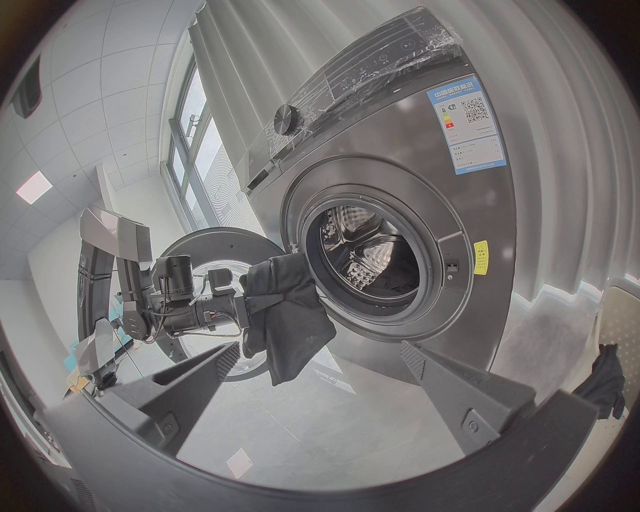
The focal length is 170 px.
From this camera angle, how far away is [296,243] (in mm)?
474

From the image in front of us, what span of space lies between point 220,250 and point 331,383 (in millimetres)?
619

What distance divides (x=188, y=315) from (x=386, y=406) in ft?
1.978

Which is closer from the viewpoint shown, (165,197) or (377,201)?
(377,201)

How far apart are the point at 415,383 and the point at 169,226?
4233 mm

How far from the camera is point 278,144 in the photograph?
1.013 feet

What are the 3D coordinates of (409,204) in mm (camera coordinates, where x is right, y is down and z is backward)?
(133, -77, -237)

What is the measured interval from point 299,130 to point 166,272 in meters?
0.314

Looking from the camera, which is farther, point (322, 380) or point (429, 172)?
point (322, 380)

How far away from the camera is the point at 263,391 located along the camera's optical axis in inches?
24.96

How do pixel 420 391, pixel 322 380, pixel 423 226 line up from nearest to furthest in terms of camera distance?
pixel 423 226
pixel 420 391
pixel 322 380

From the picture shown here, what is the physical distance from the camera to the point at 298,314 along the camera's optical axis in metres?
0.275

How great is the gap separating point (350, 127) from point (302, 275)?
246 mm

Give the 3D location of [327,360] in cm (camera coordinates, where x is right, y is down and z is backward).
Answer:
(3.3, 46.1, -69.4)

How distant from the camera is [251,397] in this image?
61.9 centimetres

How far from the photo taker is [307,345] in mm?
271

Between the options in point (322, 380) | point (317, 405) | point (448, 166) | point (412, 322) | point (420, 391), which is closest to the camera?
point (448, 166)

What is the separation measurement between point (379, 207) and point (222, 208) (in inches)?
96.90

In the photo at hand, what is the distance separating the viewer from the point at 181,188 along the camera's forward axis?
9.048 ft

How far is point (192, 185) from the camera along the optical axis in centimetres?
214.1

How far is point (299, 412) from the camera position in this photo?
501mm

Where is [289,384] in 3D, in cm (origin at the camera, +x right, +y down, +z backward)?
(-13.2, 55.9, -63.7)

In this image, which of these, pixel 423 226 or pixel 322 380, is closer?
pixel 423 226
